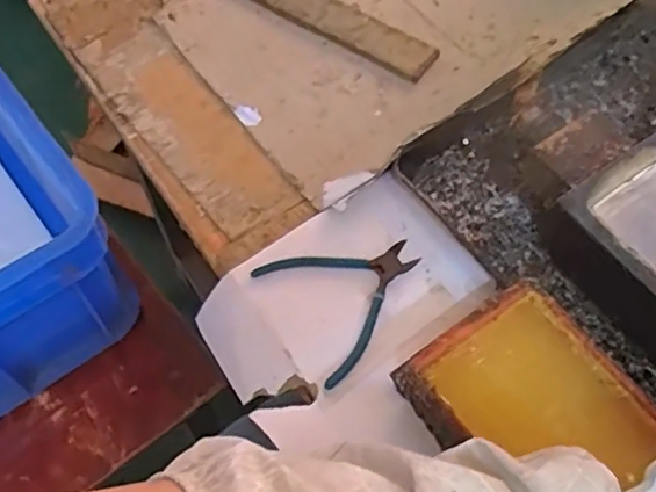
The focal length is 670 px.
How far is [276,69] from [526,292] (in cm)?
40.3

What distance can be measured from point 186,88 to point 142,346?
0.939 ft

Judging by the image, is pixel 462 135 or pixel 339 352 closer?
pixel 339 352

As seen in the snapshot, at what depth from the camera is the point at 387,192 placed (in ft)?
2.122

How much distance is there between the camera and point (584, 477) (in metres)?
0.338

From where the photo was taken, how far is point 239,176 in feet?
2.270

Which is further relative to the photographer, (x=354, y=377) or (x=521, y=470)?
(x=354, y=377)

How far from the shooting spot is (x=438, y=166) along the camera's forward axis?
667 millimetres

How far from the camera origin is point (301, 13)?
0.800m

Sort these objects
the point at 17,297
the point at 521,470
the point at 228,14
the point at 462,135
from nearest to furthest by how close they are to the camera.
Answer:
the point at 521,470, the point at 17,297, the point at 462,135, the point at 228,14

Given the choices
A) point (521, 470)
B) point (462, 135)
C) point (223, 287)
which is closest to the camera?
point (521, 470)

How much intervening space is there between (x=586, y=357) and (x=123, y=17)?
63.6cm

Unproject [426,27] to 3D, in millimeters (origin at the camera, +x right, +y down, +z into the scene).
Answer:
(117, -260, 795)

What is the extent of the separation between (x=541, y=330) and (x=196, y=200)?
35.5 centimetres

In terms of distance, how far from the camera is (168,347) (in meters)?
0.694

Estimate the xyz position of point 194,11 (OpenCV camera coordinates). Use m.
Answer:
(-0.160, -0.283, 0.808)

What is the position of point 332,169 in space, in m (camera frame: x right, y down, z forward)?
(0.005, -0.079, 0.694)

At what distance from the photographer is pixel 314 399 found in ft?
1.801

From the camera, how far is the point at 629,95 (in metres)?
0.723

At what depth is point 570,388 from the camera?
50.7 centimetres

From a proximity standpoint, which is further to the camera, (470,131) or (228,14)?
(228,14)

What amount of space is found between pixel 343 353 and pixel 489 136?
0.923ft

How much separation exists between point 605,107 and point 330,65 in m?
0.307
